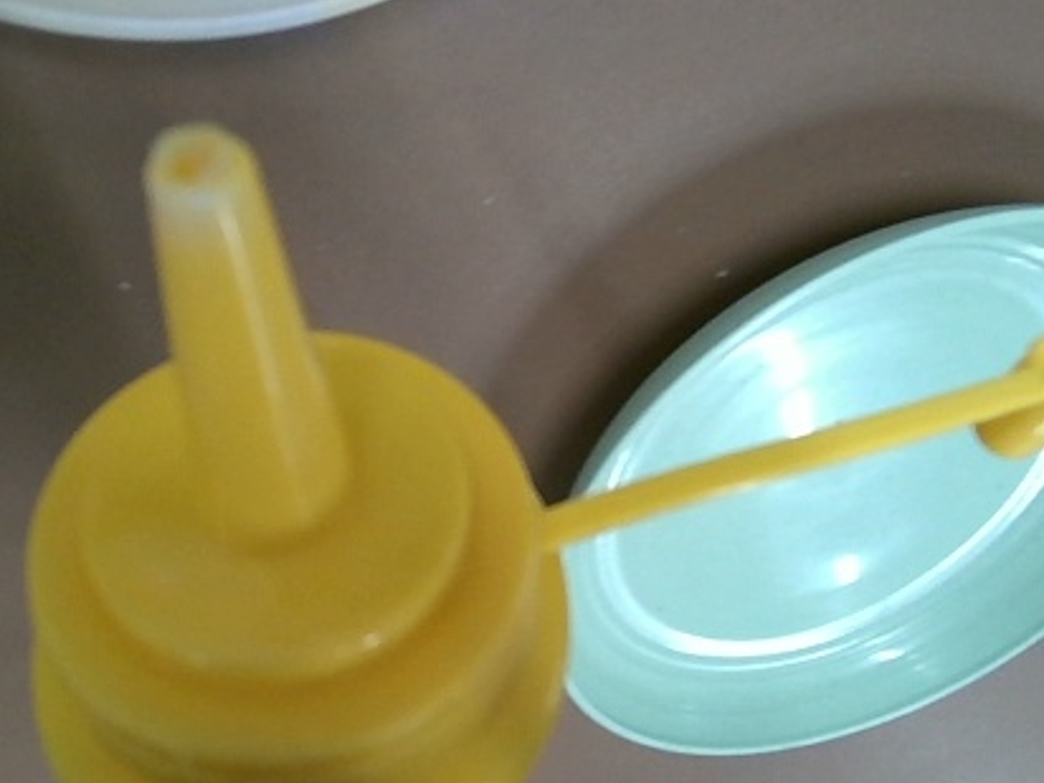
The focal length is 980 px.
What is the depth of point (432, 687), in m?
0.091
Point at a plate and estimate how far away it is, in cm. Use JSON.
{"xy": [799, 611], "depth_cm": 32.6}
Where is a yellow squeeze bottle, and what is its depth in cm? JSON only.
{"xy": [297, 586], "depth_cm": 9.3}
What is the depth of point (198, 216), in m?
0.186
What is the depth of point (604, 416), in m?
0.259
